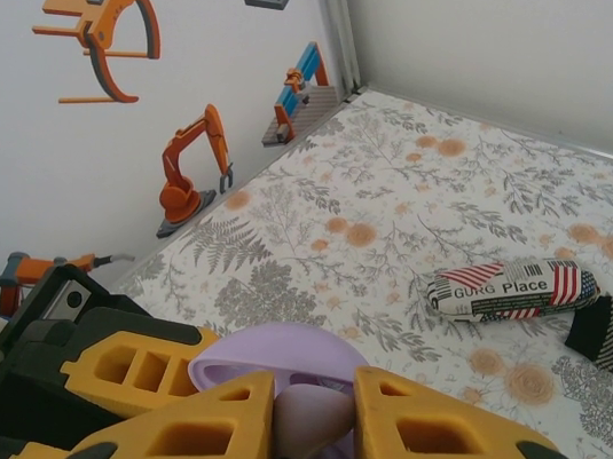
Q: Given 5.2in, is the pale purple earbud near x=313, y=422 nearer the camera than that?
A: Yep
Q: How far into the scene is the striped printed packet near x=511, y=290, counting from the camera in inches? Roughly is fine. Leave out the unit.
A: 18
Q: Compared to the spot at pixel x=70, y=307, how much farther from the lens is the spot at pixel x=41, y=119 in inches? Roughly is fine. Leave out the unit.
A: 16
Q: I want to know how far the spot at pixel x=457, y=421 is from the striped printed packet near x=511, y=290. (Unit: inches) Roughly is fine. Leave out the unit.
A: 16
Q: At what distance from the camera does the spot at pixel x=457, y=421 appear in inches? Roughly is fine. Leave out the unit.
A: 3
